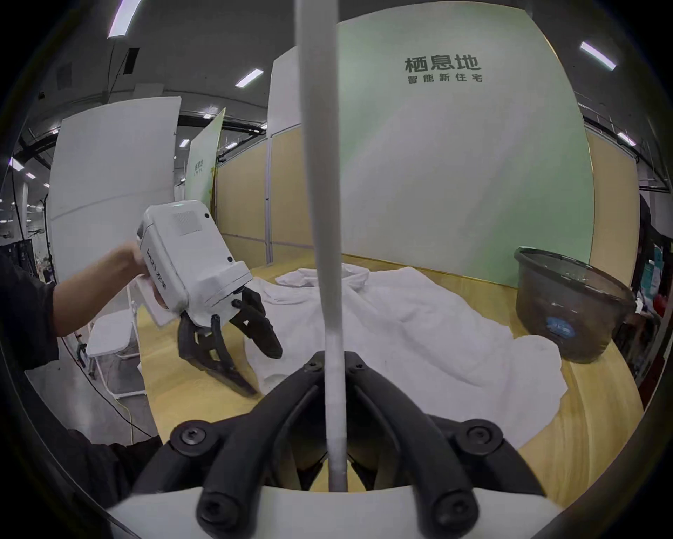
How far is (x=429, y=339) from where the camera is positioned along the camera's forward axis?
0.29 meters

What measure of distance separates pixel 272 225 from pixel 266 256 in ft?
0.72

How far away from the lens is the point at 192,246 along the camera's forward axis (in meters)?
0.17

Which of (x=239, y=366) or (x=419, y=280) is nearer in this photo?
(x=239, y=366)

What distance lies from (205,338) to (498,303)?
61.7cm

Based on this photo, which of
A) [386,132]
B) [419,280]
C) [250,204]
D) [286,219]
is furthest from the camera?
[250,204]

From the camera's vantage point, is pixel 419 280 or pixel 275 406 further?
pixel 419 280

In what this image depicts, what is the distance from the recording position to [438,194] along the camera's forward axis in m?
0.59

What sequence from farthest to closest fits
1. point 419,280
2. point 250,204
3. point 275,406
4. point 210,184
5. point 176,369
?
point 210,184
point 250,204
point 419,280
point 176,369
point 275,406

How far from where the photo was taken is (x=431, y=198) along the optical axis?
604mm

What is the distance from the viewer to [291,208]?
1.01 m

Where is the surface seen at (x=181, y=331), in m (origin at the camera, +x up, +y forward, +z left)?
(-0.062, 0.154, 0.156)

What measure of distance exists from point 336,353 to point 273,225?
1.15 m

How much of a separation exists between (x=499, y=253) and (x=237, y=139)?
7.06 meters

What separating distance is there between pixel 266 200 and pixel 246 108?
19.968 ft

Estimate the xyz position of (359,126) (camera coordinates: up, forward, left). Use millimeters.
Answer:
(588, 678, -95)

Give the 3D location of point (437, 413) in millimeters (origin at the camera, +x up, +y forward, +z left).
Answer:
(-160, 164, -112)

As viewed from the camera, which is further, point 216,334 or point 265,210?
point 265,210

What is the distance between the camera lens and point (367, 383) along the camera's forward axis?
0.08 m

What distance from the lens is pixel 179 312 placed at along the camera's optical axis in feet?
0.51

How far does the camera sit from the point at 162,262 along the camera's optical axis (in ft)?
0.46

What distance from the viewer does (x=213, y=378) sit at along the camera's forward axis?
0.704 feet

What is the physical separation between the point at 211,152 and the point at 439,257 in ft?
7.56
